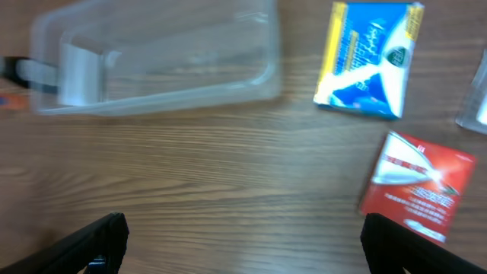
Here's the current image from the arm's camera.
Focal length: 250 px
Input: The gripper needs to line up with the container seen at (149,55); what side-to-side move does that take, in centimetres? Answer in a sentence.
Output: Seen from the wrist camera, the container seen at (149,55) is offset from the fingertips by 14.5 cm to the left.
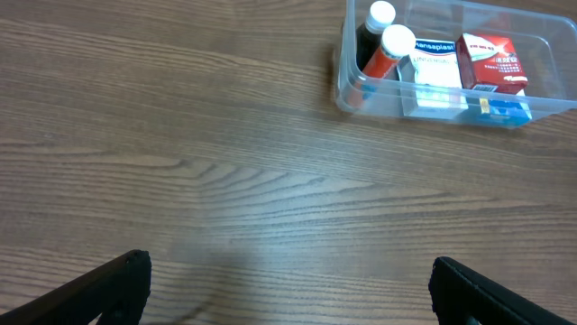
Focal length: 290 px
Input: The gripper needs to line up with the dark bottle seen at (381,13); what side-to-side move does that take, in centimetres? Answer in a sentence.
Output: Seen from the wrist camera, the dark bottle seen at (381,13) is offset from the fingertips by 10.3 cm to the right.
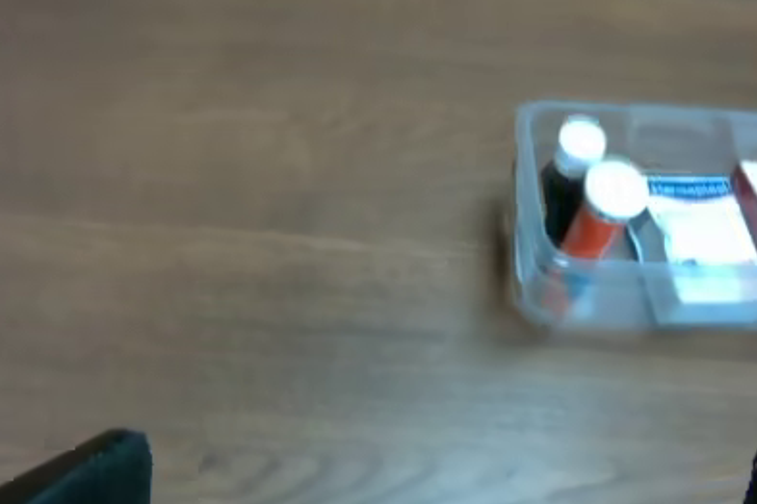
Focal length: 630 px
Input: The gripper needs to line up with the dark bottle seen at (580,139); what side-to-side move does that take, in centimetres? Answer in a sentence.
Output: Seen from the wrist camera, the dark bottle seen at (580,139) is offset from the fingertips by 8.2 cm to the right.
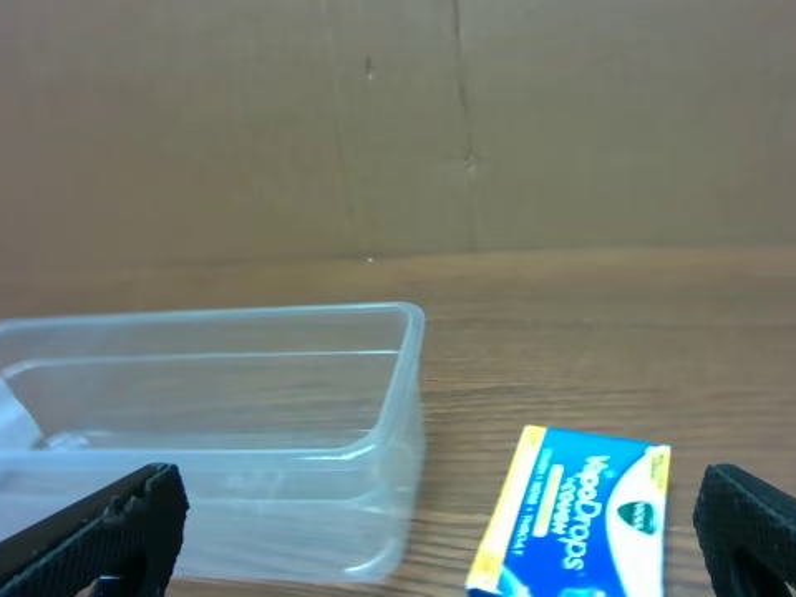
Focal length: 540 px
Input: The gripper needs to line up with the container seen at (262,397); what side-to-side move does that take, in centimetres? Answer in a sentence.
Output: Seen from the wrist camera, the container seen at (262,397) is offset from the fingertips by 12.4 cm to the left.
